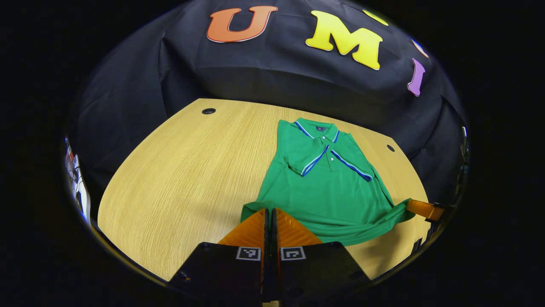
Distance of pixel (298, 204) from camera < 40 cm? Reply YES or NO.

YES.

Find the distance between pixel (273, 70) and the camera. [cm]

43.0 cm.

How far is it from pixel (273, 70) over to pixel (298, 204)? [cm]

51.8 cm.

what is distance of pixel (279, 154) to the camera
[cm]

30.9 cm.

